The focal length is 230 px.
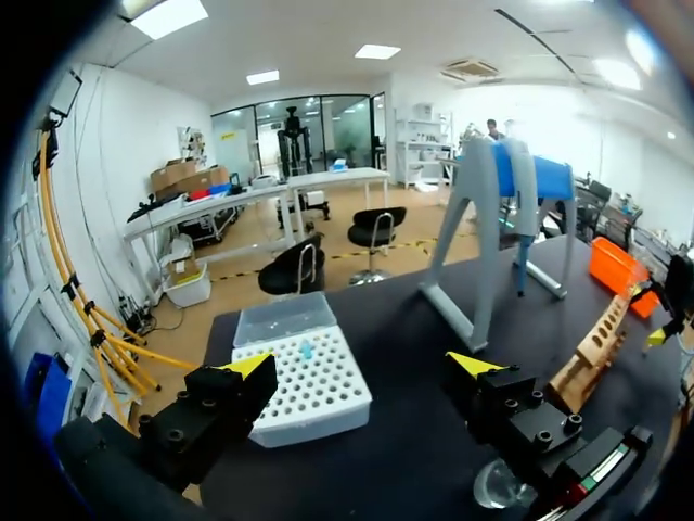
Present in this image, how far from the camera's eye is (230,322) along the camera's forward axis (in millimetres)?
355

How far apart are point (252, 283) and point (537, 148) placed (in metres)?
6.641

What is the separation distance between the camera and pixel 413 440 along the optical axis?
0.193 m

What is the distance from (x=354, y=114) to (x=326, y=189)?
7.372 feet

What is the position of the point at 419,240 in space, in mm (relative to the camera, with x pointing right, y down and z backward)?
(634, -328, -2341)

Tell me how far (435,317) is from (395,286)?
0.347 ft

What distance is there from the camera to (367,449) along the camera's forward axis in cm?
18.8

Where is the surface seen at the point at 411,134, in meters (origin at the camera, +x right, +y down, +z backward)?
(1.080, -2.808, -4.012)

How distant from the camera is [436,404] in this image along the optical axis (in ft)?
0.749

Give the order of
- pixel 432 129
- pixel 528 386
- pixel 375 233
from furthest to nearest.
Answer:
pixel 432 129 > pixel 375 233 > pixel 528 386

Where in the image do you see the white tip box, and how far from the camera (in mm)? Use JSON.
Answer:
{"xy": [309, 380], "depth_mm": 199}

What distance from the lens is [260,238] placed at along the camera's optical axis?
265.1cm

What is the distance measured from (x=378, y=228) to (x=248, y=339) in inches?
43.95

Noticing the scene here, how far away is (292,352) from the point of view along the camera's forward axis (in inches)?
9.02

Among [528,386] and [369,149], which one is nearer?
[528,386]

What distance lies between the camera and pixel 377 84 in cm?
394.3

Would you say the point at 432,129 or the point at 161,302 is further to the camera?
the point at 432,129

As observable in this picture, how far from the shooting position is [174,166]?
1.931 m
